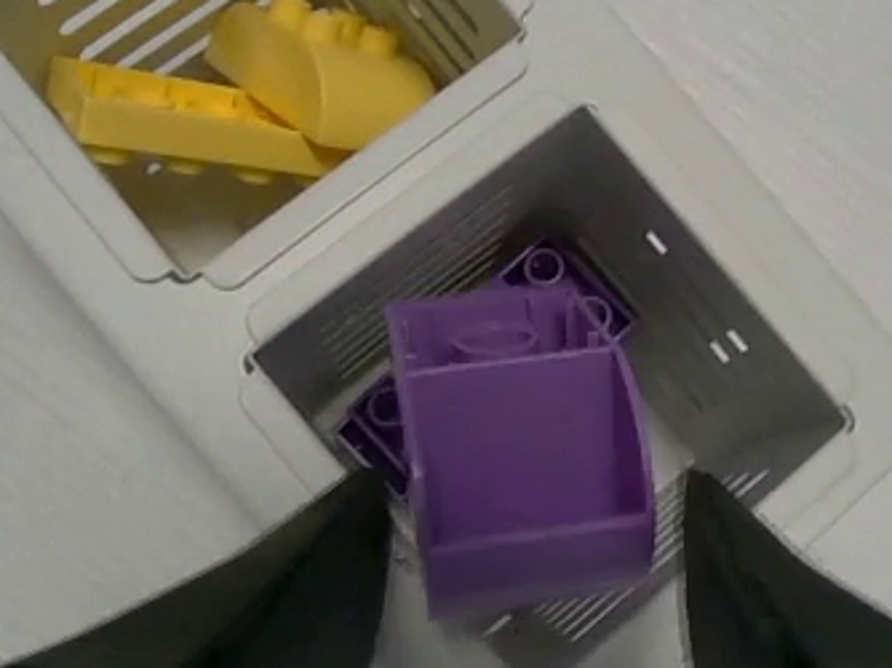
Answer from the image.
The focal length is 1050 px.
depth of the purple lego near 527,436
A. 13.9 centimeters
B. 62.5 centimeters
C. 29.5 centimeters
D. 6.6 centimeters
A
